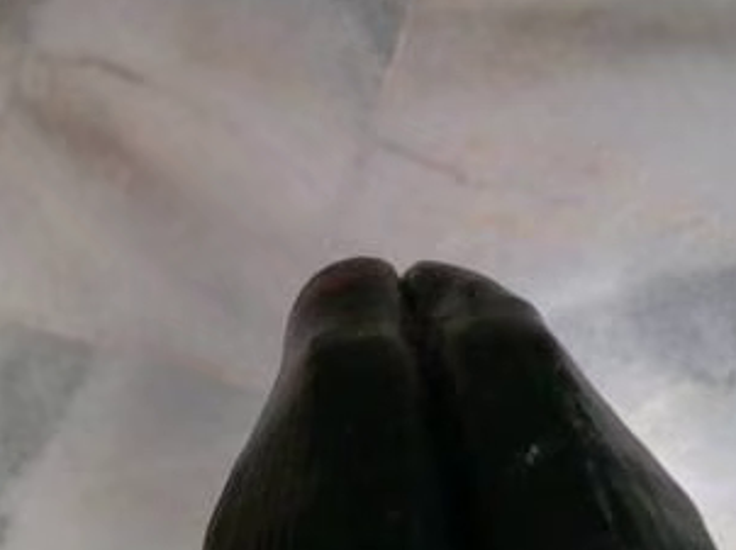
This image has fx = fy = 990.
### How much distance separates the camera from the spot at (88,268)?
(A) 55.8 inches
(B) 112.0 inches
(C) 27.8 inches
C

### Tell me how far it is between the spot at (288,229) and the spot at (93,298).
(A) 5.9 inches
(B) 4.0 inches
(C) 2.7 inches
A

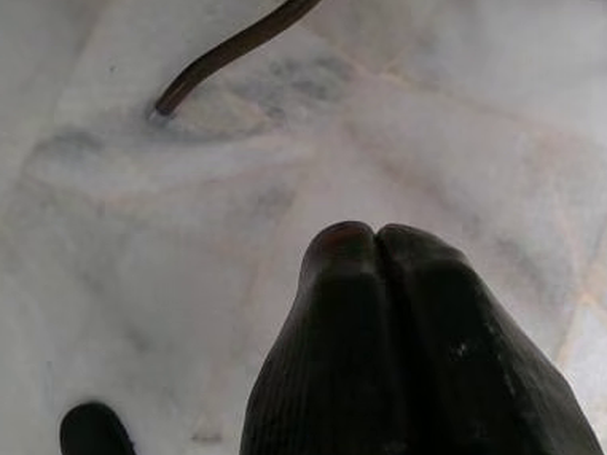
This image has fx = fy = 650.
### How much distance separates the camera from the spot at (16,204)?
(A) 82.4 inches
(B) 136.8 inches
(C) 49.6 inches
(D) 29.9 inches
D

### Tell me how far it is between the spot at (209,236) and the spot at (171,212).
(A) 17.2 inches
(B) 4.2 inches
(C) 2.1 inches
(D) 8.5 inches
C

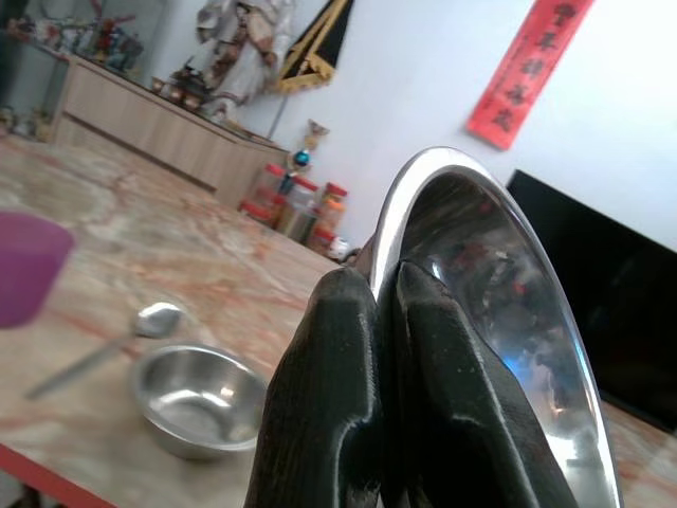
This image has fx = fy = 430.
### How much distance separates the camera from the spot at (169,402)?
(A) 7.9 inches
(B) 13.8 inches
B

### Tell me how far it is between the spot at (169,398) and the spot at (479,307).
(A) 5.7 inches
(B) 38.6 inches
(C) 20.4 inches
(D) 10.8 inches
D

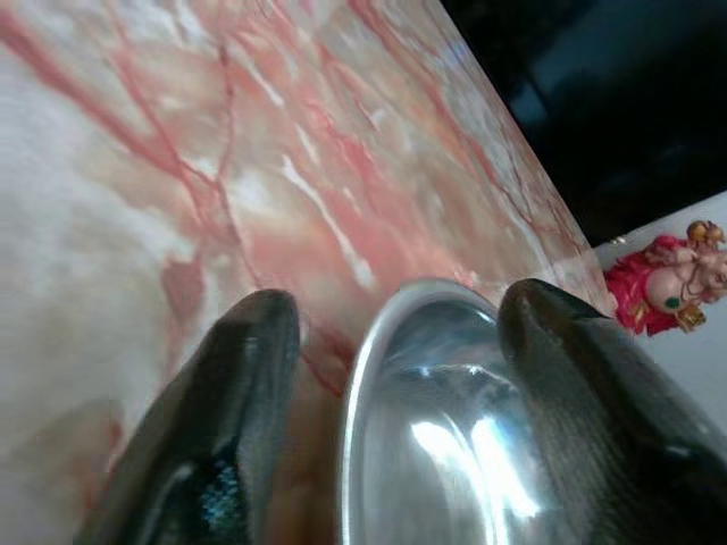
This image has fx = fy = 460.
### How much distance separates the camera from the spot at (329,341)?
(A) 13.8 inches
(B) 26.6 inches
(C) 3.7 inches
(D) 7.1 inches
D

### Tell me how far it is between the spot at (284,341) and the spot at (419,148).
(A) 24.2 inches
(B) 11.7 inches
(C) 5.7 inches
(D) 49.8 inches
B

